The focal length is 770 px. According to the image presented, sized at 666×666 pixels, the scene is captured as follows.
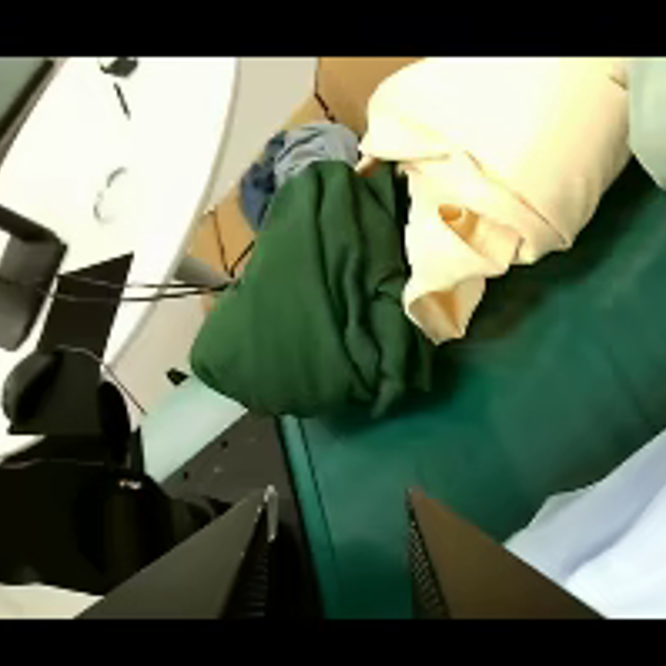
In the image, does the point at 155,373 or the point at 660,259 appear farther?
the point at 155,373

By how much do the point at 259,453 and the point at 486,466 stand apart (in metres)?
0.169

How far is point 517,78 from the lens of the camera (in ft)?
1.312

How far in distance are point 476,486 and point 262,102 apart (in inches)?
17.61

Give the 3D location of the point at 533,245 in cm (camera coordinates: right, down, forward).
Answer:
(10.0, -4.3, 39.2)

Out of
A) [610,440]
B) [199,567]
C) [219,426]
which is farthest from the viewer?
[219,426]

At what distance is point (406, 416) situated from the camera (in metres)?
0.471

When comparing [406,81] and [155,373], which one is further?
[155,373]

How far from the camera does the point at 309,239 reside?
414mm

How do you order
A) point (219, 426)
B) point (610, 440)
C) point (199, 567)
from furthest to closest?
point (219, 426) → point (610, 440) → point (199, 567)

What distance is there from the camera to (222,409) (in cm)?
56.4

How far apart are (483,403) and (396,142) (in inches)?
6.00

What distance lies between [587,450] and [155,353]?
1.330ft

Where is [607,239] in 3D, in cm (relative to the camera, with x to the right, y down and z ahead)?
(14.6, -4.9, 42.0)

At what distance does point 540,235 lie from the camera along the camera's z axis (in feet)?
1.288

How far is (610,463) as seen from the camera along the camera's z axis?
0.372 meters

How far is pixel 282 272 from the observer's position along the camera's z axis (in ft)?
1.364

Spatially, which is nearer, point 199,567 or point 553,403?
point 199,567

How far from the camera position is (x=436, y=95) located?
422 mm

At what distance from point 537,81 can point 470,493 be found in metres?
0.215

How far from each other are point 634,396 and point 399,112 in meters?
0.195

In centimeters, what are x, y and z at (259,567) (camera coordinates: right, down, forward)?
(-1.4, 4.4, 14.0)

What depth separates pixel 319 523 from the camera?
47.7 cm
